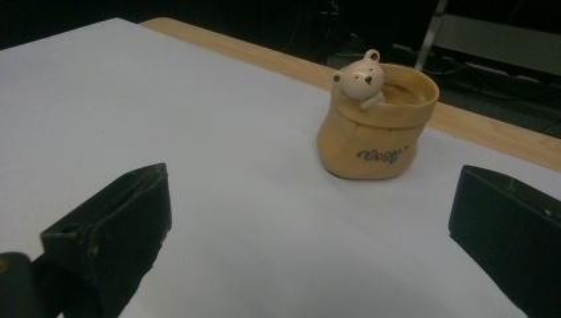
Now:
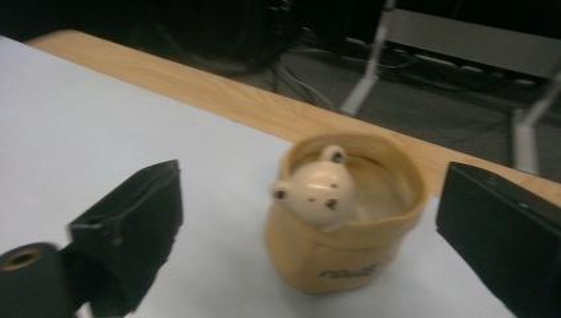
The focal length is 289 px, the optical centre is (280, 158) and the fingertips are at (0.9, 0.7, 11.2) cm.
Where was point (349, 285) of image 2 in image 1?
[379, 174]
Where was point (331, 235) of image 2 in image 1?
[367, 113]
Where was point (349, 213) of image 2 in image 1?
[380, 97]
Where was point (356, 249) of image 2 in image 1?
[384, 129]
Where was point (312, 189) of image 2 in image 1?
[357, 74]
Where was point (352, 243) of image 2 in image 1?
[381, 122]
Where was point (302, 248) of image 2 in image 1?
[346, 130]
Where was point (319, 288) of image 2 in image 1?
[356, 172]
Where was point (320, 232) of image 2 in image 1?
[359, 110]
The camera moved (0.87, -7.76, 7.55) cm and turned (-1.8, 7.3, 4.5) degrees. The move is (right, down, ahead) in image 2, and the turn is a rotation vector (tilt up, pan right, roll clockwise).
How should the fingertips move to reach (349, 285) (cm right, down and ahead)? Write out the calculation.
In image 1: (379, 174)
Lens distortion: small
Corrected for the turn = (379, 174) rotated by (1.8, -7.3, -4.5) degrees = (340, 158)
Parallax in y = 158 - 285 = -127 px
Pixels from centre = 158 - 158 = 0 px
Depth = (focal length * move down - pixels from centre * move ahead) / parallax = (289 * (-7.76) - 0 * 7.55) / (-127) = (-2242.64 - 0) / (-127) = -2242.64 / (-127) = 17.7 cm
Right of the camera = (x - centre x) * depth / focal length = (349 - 280) * 17.7 / 289 = 4.2 cm
Down from the camera = (y - centre y) * depth / focal length = (285 - 158) * 17.7 / 289 = 7.8 cm
From the fingertips = (right, down, depth) - fingertips = (4.2, 7.8, 17.7) - (0.9, 0.7, 11.2) = (3.3, 7.1, 6.5) cm
Is that point where the fingertips would close? no
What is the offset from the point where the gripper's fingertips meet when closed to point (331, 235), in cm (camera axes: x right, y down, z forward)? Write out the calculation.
In image 1: (367, 113)
Lens distortion: small
Corrected for the turn = (367, 113) rotated by (1.8, -7.3, -4.5) degrees = (325, 100)
Parallax in y = 100 - 235 = -135 px
Pixels from centre = 100 - 158 = -58 px
Depth = (focal length * move down - pixels from centre * move ahead) / parallax = (289 * (-7.76) - (-58) * 7.55) / (-135) = (-2242.64 - (-437.9)) / (-135) = -1804.74 / (-135) = 13.4 cm
Right of the camera = (x - centre x) * depth / focal length = (331 - 280) * 13.4 / 289 = 2.4 cm
Down from the camera = (y - centre y) * depth / focal length = (235 - 158) * 13.4 / 289 = 3.6 cm
From the fingertips = (right, down, depth) - fingertips = (2.4, 3.6, 13.4) - (0.9, 0.7, 11.2) = (1.5, 2.9, 2.2) cm
Is that point where the fingertips would close? no
